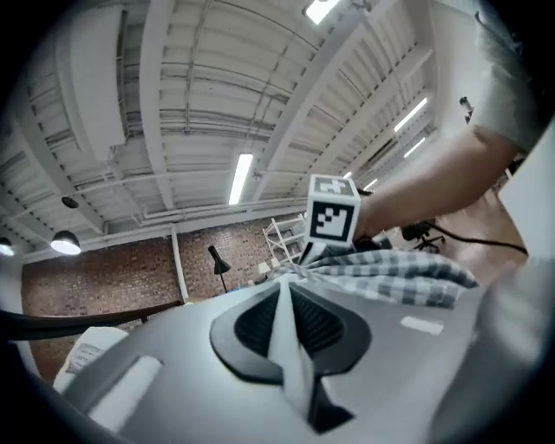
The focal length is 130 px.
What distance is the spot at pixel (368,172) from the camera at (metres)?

4.586 metres

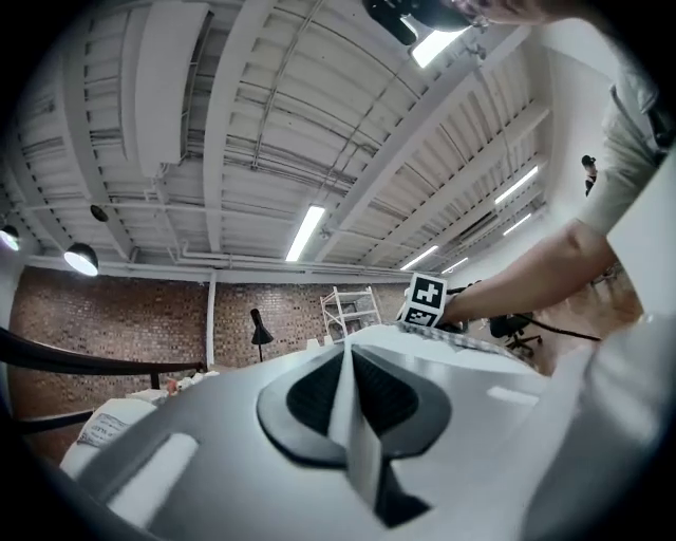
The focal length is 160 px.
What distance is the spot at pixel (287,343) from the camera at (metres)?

2.640 metres

